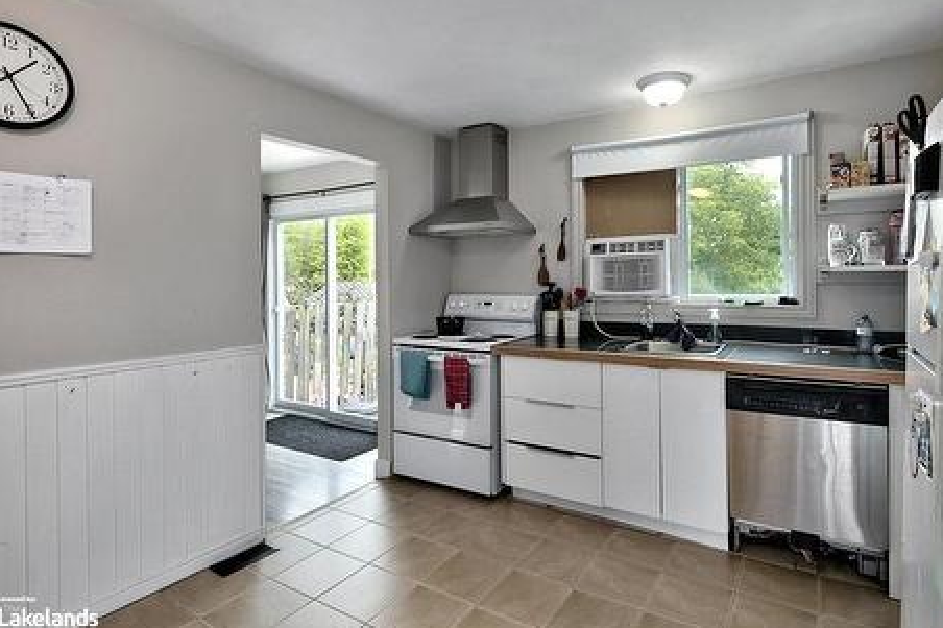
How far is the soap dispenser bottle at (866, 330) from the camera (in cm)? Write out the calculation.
Endpoints: (865, 313), (865, 352)
Actual size ≈ 19.0 cm
Apparent size = 352 - 313 = 39 px
Focal length ≈ 490 px
Distance from the camera = focal length * actual size / apparent size = 490 * 19.0 / 39 = 238.7 cm
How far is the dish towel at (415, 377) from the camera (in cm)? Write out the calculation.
Endpoints: (414, 348), (414, 399)
Actual size ≈ 29.8 cm
Apparent size = 399 - 348 = 51 px
Distance from the camera = focal length * actual size / apparent size = 490 * 29.8 / 51 = 286.3 cm
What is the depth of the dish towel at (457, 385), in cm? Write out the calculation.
Endpoints: (457, 354), (460, 410)
Actual size ≈ 31.6 cm
Apparent size = sqrt((460 - 457)^2 + (410 - 354)^2) = 56 px
Distance from the camera = focal length * actual size / apparent size = 490 * 31.6 / 56 = 276.5 cm
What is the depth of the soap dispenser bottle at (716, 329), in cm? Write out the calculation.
Endpoints: (712, 308), (717, 346)
Actual size ≈ 21.6 cm
Apparent size = sqrt((717 - 712)^2 + (346 - 308)^2) = 38 px
Distance from the camera = focal length * actual size / apparent size = 490 * 21.6 / 38 = 278.5 cm
